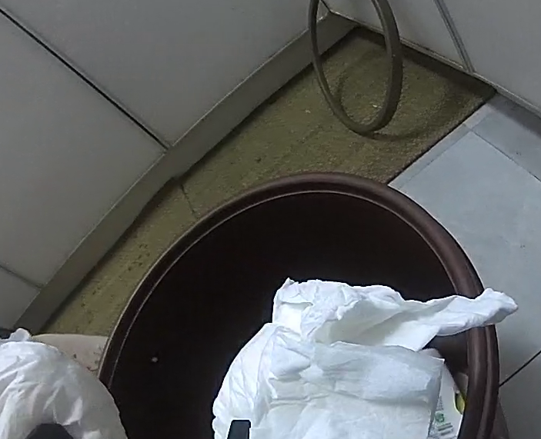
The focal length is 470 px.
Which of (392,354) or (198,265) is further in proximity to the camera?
(198,265)

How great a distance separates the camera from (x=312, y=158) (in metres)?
0.764

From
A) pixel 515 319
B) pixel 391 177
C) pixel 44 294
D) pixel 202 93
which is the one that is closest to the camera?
pixel 515 319

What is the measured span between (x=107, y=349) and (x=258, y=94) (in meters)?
0.681

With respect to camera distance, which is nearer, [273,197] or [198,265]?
[273,197]

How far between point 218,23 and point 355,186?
0.643 meters

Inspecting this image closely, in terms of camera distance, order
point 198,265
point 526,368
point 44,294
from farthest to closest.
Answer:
point 44,294, point 526,368, point 198,265

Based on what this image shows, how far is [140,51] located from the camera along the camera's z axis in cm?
76.7

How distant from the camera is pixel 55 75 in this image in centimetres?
72.7

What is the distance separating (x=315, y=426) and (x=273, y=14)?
837mm

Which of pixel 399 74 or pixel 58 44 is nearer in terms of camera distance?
pixel 399 74

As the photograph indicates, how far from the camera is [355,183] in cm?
26.0

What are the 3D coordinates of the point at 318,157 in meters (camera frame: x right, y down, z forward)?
(0.076, -0.100, 0.756)

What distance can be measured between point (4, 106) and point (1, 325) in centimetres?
50.4

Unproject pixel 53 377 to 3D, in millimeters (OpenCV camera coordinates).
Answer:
(-80, 54, 153)

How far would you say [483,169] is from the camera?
56.4cm

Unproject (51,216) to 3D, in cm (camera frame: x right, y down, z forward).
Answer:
(-42.6, -2.1, 86.3)

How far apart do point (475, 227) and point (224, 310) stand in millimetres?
330

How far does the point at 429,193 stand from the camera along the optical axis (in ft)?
1.946

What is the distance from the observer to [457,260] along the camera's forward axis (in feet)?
0.648

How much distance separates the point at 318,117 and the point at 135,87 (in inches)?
12.71

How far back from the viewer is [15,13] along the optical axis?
0.640 metres

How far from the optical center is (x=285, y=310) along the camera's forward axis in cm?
11.3
